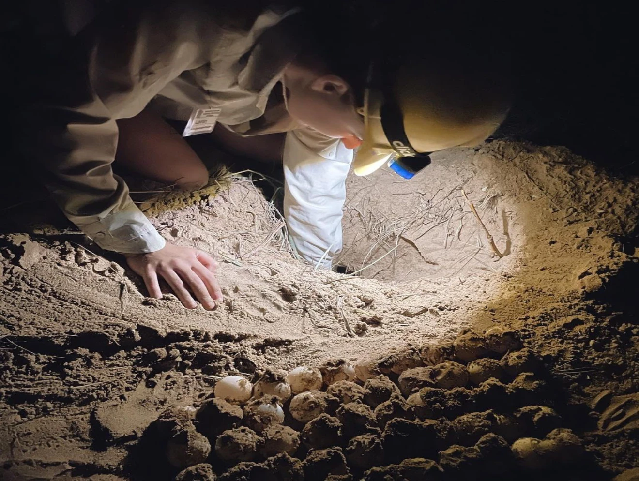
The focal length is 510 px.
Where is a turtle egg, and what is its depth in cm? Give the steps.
Location: (272, 386)
Edges: (253, 385), (290, 387)
Span in pixels = √((290 − 253)² + (387 − 385)²) = 37 px
Physical span ≈ 4.9 cm
Depth = focal length × physical span ÷ span in pixels = 510 × 4.9 ÷ 37 = 67.5 cm
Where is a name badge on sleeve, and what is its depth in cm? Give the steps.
Location: (202, 121)
Edges: (182, 135), (220, 109)
Span in pixels = √((220 − 182)² + (135 − 109)²) = 46 px
Physical span ≈ 7.9 cm
Depth = focal length × physical span ÷ span in pixels = 510 × 7.9 ÷ 46 = 87.6 cm
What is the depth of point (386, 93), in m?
0.722
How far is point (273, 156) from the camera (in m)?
1.363
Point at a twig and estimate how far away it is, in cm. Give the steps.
Location: (483, 226)
Edges: (462, 188), (500, 258)
Span in pixels = √((500 − 462)² + (258 − 188)²) = 80 px
Physical span ≈ 17.1 cm
Depth = focal length × physical span ÷ span in pixels = 510 × 17.1 ÷ 80 = 109.0 cm
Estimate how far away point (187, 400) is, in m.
0.678
